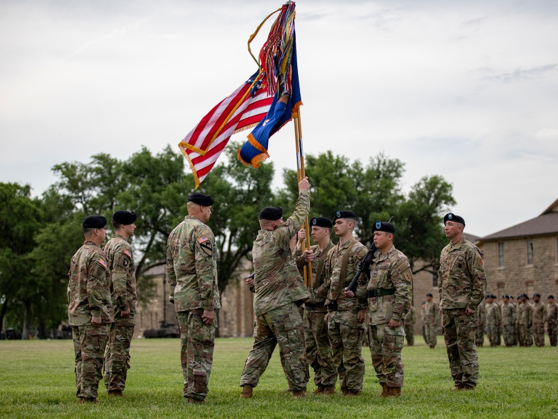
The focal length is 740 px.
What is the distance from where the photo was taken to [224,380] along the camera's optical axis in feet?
44.1

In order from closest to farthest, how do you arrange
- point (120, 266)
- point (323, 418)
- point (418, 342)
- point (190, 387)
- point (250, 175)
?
point (323, 418)
point (190, 387)
point (120, 266)
point (418, 342)
point (250, 175)

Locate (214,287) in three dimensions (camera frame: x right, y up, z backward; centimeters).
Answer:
(-84, -101, -955)

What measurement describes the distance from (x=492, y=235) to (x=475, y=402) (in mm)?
63022

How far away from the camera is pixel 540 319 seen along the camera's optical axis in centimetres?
2863

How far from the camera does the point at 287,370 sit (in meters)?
9.72

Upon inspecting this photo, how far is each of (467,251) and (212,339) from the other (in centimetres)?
423

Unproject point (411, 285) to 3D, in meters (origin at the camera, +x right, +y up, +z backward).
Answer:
(1.89, -1.08, -10.59)

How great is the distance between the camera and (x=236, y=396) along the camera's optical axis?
10.4m

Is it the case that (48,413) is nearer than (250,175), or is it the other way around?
(48,413)

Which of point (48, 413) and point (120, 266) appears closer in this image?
point (48, 413)

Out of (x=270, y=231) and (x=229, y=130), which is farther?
(x=229, y=130)

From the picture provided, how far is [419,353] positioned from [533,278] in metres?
44.5

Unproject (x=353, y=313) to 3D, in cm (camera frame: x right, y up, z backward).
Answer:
(106, -147, -1049)

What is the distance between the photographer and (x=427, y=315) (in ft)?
100

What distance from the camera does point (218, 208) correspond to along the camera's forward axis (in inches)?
2174

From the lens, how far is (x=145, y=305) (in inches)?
2466

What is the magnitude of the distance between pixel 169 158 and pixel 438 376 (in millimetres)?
47651

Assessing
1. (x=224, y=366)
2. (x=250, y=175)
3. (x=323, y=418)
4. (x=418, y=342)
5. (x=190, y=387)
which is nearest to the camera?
(x=323, y=418)

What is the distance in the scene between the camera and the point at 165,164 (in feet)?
193

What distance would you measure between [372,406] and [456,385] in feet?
8.74

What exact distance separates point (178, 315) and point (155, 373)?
21.2 ft

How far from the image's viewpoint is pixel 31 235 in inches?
2499
